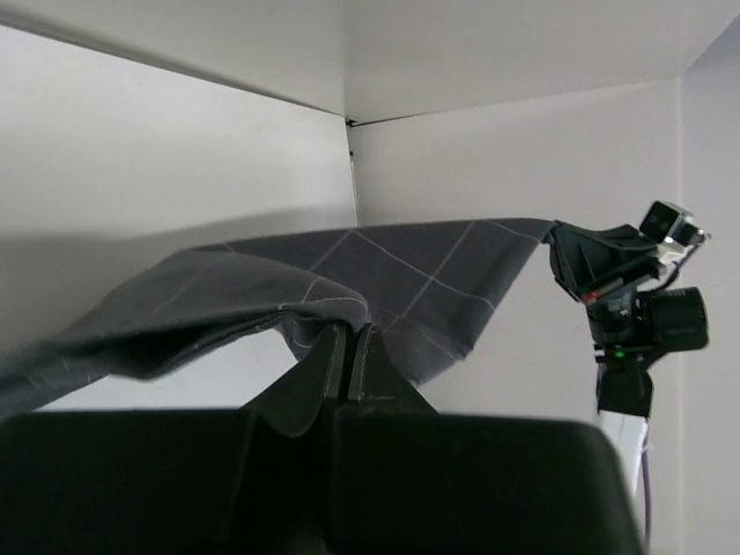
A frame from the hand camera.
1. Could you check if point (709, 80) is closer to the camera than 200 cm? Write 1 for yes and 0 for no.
1
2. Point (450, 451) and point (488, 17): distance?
approximately 495 mm
